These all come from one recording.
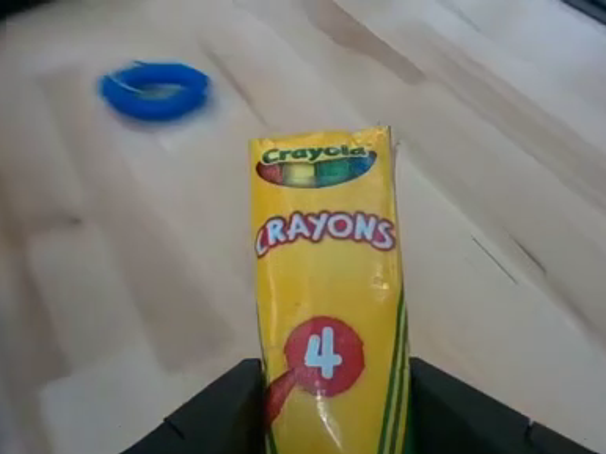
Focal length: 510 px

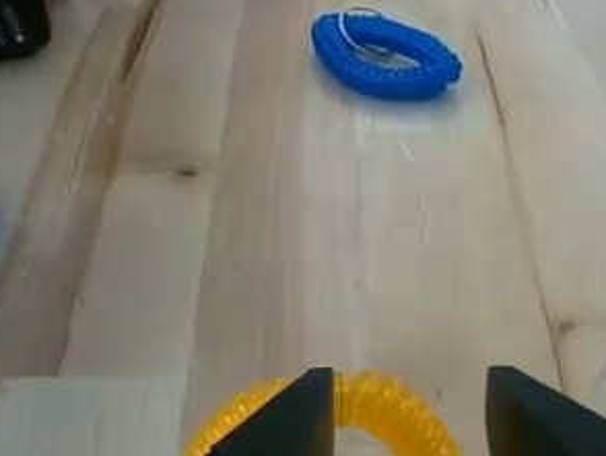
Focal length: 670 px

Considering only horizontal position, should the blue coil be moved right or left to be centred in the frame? left
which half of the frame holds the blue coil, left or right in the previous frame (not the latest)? left
